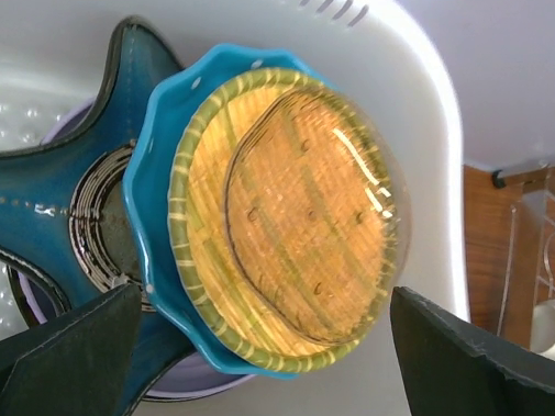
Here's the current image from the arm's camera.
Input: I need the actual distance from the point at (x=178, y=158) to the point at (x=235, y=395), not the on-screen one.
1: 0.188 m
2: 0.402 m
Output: 1
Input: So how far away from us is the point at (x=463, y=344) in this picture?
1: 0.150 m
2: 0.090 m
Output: 2
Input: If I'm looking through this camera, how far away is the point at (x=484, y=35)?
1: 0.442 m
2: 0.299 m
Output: 2
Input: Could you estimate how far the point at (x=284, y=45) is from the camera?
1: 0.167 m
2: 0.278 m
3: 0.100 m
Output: 2
